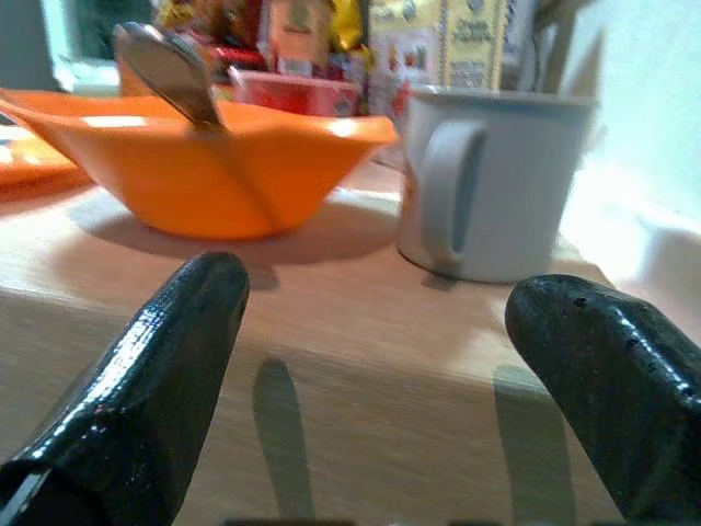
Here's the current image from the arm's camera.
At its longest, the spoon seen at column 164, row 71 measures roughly 3.4 centimetres.
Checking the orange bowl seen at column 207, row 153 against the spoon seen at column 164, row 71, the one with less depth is the spoon.
